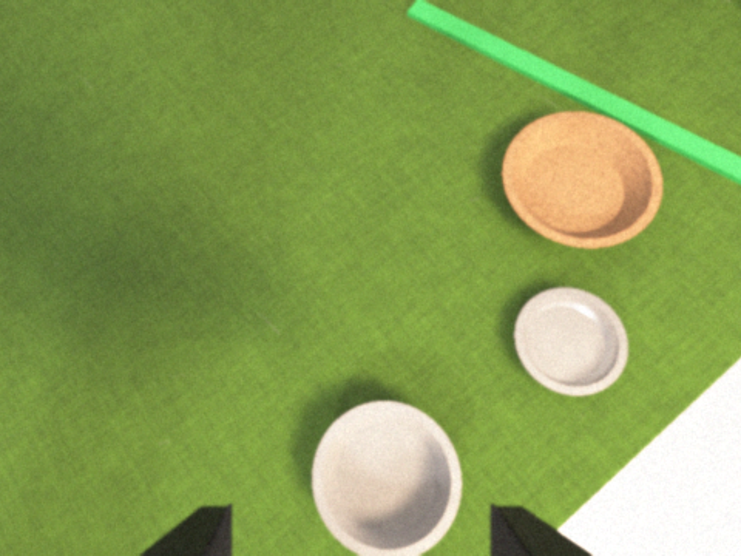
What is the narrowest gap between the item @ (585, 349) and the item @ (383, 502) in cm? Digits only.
6
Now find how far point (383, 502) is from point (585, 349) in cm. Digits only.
13
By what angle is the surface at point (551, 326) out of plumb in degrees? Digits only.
90
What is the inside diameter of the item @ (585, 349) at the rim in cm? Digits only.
5
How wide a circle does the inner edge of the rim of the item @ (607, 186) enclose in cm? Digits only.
7
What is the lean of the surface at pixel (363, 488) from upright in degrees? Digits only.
90
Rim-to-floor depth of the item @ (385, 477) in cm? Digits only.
2
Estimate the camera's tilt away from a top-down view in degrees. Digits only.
18
